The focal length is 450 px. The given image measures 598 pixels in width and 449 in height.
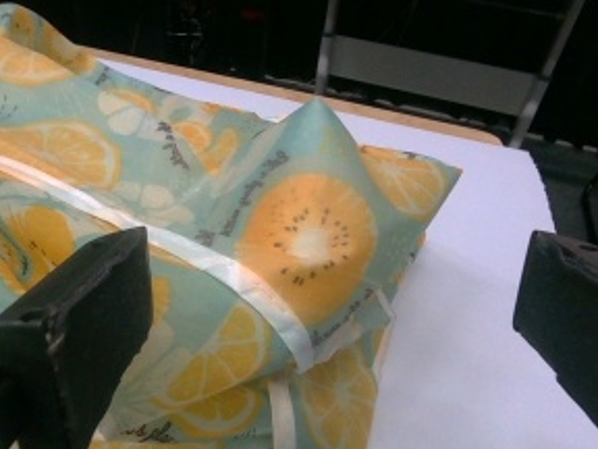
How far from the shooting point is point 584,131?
1.791m

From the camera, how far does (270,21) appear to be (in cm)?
183.0

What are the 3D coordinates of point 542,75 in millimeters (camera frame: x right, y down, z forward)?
(797, -485, 1496)

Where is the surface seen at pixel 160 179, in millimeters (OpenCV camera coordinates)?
(-52, -17, 169)

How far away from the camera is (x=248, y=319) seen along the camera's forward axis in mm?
121

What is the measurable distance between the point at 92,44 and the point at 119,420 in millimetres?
1635

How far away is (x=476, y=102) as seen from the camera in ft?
5.431

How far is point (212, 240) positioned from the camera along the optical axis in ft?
0.449

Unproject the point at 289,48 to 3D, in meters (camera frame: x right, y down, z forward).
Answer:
(-0.042, -0.778, 2.015)

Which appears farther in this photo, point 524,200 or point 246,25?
point 246,25

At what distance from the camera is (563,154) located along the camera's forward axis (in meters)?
2.168

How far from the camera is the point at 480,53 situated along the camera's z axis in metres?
1.608

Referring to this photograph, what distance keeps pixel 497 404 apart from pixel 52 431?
19.4cm

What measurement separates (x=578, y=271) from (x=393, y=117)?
0.438 metres

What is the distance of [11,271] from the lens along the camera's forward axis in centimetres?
13.3

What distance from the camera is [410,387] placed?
205 millimetres

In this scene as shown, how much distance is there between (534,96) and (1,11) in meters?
1.642

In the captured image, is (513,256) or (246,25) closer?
(513,256)

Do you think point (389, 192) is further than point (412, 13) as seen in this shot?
No

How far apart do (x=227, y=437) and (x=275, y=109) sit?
13.55 inches

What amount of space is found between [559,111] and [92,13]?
5.639 feet

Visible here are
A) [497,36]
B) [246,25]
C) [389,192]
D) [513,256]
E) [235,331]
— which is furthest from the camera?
[246,25]

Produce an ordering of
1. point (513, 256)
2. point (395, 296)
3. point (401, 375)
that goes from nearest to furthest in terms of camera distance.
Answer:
point (401, 375) → point (395, 296) → point (513, 256)
